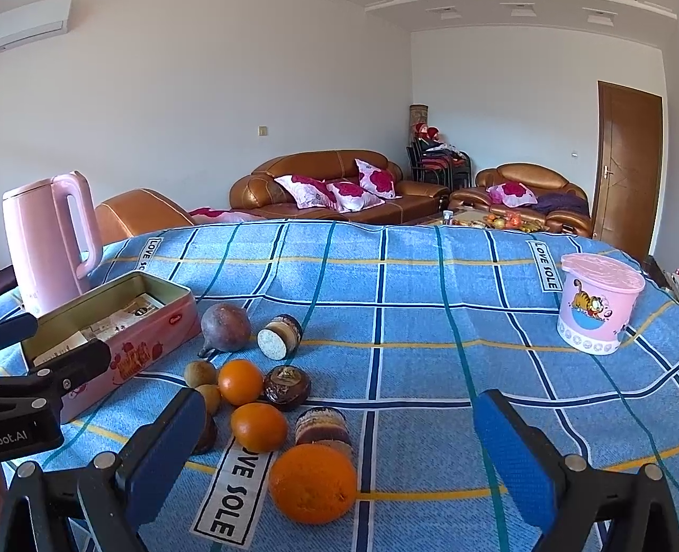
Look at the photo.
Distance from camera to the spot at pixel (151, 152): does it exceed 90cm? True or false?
true
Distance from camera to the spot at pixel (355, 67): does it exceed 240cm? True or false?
true
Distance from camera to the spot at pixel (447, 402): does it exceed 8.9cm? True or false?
true
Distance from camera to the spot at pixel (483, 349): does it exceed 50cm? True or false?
false
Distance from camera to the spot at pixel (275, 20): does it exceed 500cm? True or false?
false
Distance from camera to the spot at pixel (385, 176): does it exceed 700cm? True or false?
false
